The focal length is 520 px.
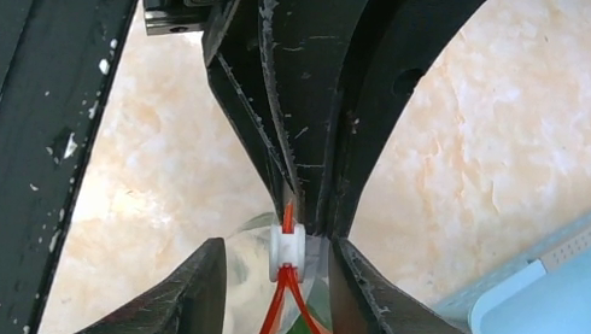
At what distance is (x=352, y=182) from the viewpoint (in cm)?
15.1

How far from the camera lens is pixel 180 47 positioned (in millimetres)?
385

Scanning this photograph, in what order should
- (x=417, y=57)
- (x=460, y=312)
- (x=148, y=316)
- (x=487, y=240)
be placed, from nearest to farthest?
(x=148, y=316), (x=417, y=57), (x=460, y=312), (x=487, y=240)

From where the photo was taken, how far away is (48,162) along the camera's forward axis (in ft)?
1.143

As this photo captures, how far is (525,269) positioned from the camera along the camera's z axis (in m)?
0.326

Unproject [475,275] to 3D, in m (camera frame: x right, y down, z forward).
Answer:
(0.142, 0.086, 0.409)

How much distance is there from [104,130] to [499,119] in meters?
0.314

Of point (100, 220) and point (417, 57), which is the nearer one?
point (417, 57)

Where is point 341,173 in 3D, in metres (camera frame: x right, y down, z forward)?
(0.013, 0.002, 0.148)

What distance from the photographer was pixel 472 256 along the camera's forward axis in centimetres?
41.1

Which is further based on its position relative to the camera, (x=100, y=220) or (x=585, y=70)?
(x=585, y=70)

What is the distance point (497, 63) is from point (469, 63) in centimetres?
2.7

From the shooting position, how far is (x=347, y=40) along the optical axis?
0.358 ft

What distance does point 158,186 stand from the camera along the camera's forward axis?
0.365 metres

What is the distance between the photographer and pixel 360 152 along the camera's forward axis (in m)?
0.144

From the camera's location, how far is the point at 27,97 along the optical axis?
351 mm

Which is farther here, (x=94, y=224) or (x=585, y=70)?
(x=585, y=70)

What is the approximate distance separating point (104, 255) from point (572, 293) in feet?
1.200

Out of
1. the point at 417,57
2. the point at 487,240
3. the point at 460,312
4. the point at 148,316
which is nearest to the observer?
the point at 148,316

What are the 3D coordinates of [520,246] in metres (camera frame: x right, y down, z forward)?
(0.183, 0.065, 0.422)

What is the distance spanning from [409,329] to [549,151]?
41.3cm

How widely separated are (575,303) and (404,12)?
40.5 cm

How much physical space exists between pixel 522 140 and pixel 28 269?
15.37 inches
